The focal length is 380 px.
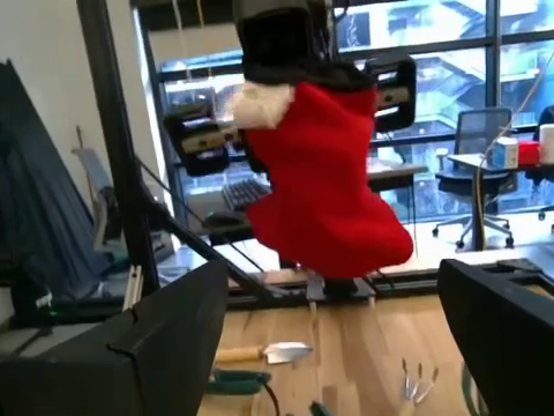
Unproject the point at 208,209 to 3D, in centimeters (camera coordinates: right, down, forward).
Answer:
(-20.9, 0.5, 117.4)

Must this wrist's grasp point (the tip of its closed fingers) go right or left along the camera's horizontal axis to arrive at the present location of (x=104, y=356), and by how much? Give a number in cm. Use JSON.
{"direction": "left", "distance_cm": 4.5}

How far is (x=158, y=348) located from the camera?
6.7cm

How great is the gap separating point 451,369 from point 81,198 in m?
3.388

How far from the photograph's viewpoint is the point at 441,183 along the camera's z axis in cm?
309.6

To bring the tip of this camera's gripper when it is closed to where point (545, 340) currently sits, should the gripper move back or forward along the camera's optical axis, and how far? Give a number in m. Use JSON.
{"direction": "back", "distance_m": 0.044}

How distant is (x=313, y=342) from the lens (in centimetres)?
58.3

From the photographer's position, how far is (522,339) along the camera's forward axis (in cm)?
6.9

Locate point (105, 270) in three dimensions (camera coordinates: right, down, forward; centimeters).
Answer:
(-142.2, 52.5, 322.7)

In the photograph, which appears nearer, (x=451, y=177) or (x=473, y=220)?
(x=473, y=220)

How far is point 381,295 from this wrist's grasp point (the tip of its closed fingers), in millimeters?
620

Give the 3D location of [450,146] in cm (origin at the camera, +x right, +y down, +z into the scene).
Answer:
(164.0, -58.3, 341.2)

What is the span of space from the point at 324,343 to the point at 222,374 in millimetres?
163

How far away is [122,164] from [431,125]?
330.3 centimetres

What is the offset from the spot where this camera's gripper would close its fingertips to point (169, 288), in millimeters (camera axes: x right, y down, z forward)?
(-43, -1, -23)

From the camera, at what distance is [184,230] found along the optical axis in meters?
0.695

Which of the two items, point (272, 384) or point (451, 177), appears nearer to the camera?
point (272, 384)

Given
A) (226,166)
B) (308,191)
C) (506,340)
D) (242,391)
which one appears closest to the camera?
(506,340)

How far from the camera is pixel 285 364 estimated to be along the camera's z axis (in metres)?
0.539

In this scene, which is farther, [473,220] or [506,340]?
[473,220]

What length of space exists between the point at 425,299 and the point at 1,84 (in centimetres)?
305.0

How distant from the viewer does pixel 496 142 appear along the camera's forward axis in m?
2.110

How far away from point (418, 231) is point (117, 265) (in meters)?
2.698

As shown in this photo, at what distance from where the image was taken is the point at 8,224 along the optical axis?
2397 millimetres

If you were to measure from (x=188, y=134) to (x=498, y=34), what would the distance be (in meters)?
3.779

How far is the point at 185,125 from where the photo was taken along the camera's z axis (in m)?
0.273

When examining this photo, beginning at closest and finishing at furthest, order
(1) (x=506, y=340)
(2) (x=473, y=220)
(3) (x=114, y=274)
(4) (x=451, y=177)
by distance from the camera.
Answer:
1. (1) (x=506, y=340)
2. (2) (x=473, y=220)
3. (4) (x=451, y=177)
4. (3) (x=114, y=274)
